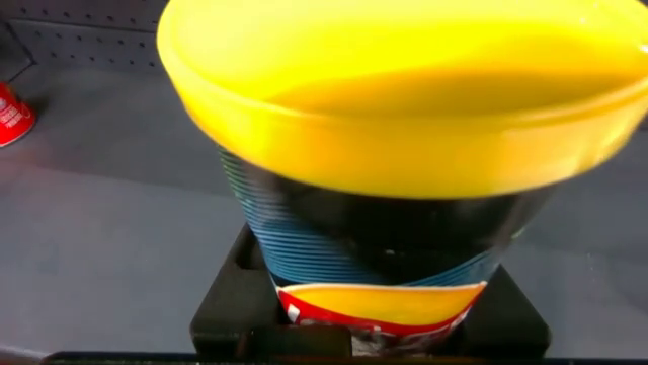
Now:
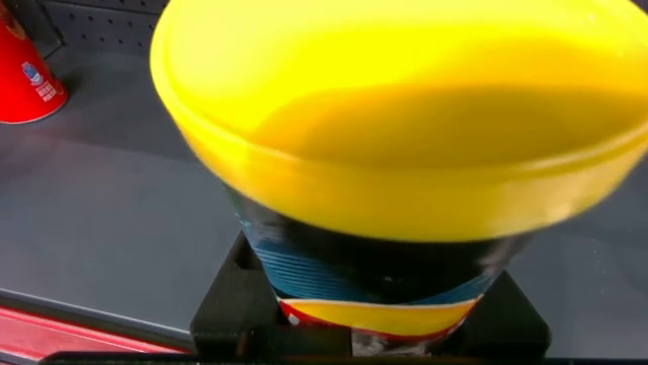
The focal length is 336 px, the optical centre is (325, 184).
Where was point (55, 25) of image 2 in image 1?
[22, 44]
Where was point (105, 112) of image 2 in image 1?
[76, 134]
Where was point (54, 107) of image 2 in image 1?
[18, 133]
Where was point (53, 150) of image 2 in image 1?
[18, 179]
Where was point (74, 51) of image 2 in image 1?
[44, 70]
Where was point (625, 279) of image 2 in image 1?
[621, 292]
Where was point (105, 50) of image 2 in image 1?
[77, 67]
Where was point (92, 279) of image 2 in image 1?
[57, 321]
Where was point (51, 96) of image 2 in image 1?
[16, 121]
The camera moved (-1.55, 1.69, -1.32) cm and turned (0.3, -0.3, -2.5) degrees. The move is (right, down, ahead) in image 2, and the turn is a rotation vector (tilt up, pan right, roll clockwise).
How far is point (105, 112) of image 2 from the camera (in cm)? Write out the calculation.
Match in image 1: (76, 134)
Lens distortion: small
Corrected for the turn = (76, 134) rotated by (-0.3, 0.3, 2.5) degrees = (81, 125)
Disparity in x = 81 - 105 = -24 px
Pixels from centre = 81 - 325 = -244 px
Depth = (focal length × move right - pixels from centre × move ahead) / disparity = (336 × (-1.55) - (-244) × (-1.32)) / (-24) = (-520.8 - 322.08) / (-24) = -842.88 / (-24) = 35.1 cm
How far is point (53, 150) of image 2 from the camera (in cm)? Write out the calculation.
Match in image 1: (18, 179)
Lens distortion: small
Corrected for the turn = (18, 179) rotated by (-0.3, 0.3, 2.5) degrees = (22, 167)
Disparity in x = 22 - 53 = -31 px
Pixels from centre = 22 - 325 = -303 px
Depth = (focal length × move right - pixels from centre × move ahead) / disparity = (336 × (-1.55) - (-303) × (-1.32)) / (-31) = (-520.8 - 399.96) / (-31) = -920.76 / (-31) = 29.7 cm
